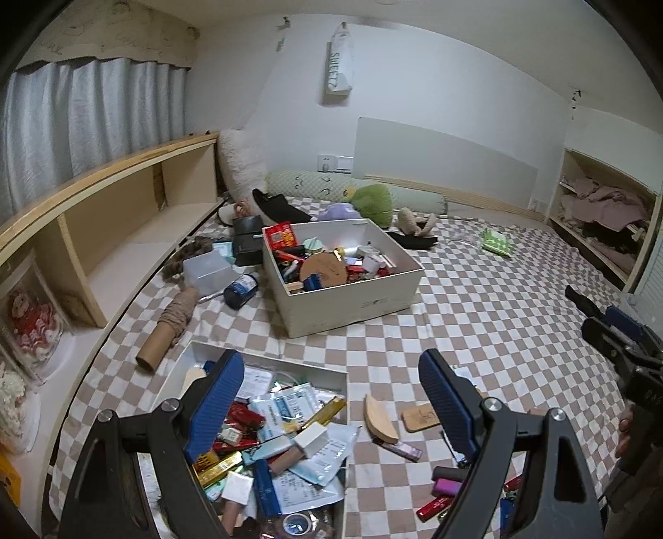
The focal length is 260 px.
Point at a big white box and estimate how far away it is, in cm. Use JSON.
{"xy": [352, 299], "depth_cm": 49.0}
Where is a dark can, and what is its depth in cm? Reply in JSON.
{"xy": [240, 290], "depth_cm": 50.9}
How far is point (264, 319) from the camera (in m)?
0.516
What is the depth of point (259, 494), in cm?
20.8
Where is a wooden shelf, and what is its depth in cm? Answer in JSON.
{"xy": [124, 232], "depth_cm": 64.9}
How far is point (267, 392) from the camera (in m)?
0.343
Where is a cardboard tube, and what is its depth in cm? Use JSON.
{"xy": [162, 336], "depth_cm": 37.4}
